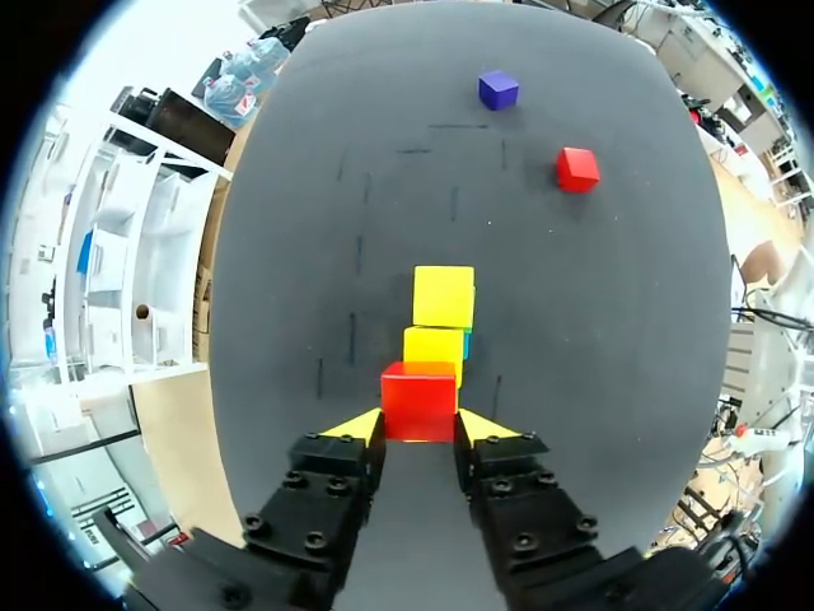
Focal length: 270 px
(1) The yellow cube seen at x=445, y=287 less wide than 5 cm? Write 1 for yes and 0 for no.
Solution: 1
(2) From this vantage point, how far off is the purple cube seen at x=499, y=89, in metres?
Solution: Close to 0.183 m.
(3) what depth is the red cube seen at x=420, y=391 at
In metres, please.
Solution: Depth: 0.105 m.
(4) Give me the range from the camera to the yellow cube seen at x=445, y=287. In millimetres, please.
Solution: 133 mm or so.
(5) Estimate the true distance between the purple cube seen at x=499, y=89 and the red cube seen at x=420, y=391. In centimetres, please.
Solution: That's roughly 26.9 cm.
